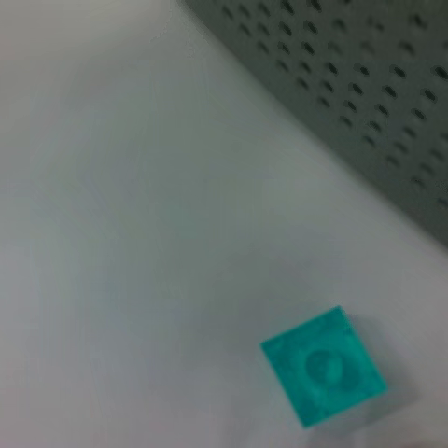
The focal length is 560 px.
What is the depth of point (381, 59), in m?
0.15
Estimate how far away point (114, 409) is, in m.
0.22
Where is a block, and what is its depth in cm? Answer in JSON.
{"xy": [322, 364], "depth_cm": 20.6}
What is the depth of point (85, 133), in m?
0.26
